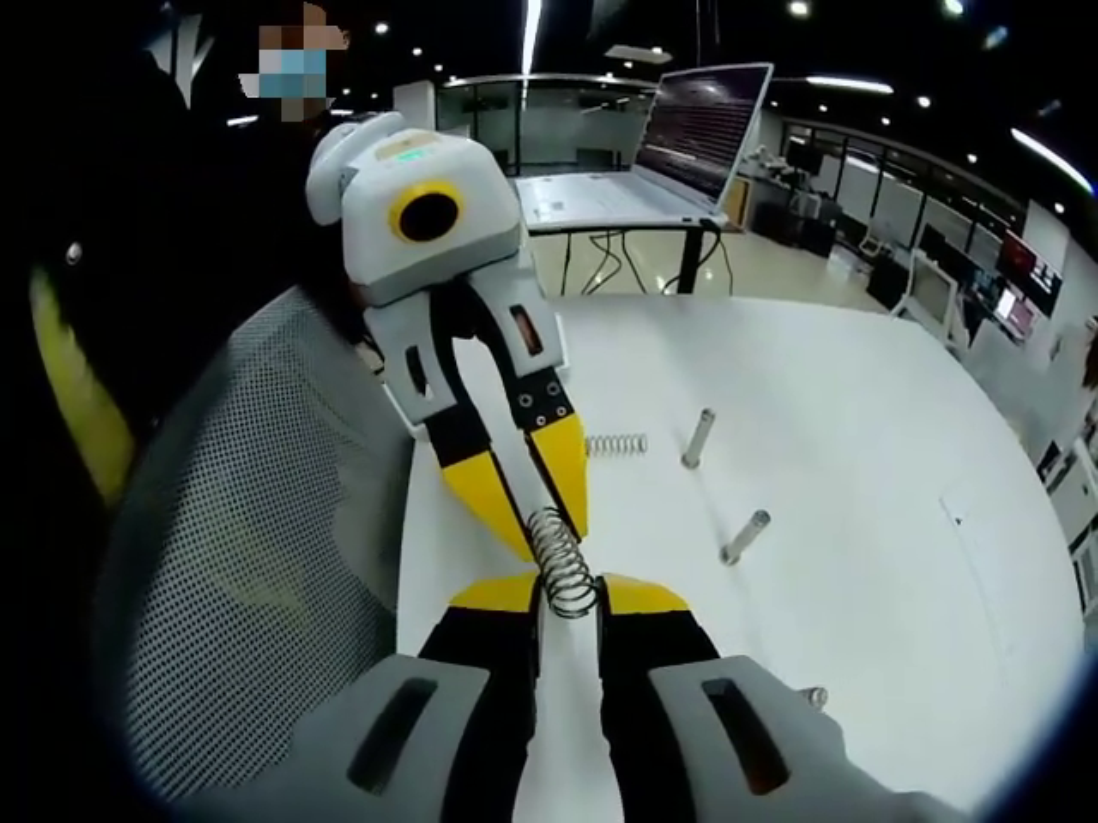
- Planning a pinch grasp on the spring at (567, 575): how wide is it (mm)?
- 16 millimeters
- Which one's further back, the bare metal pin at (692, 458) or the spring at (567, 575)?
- The bare metal pin
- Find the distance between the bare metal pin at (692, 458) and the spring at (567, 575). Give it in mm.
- 209 millimeters
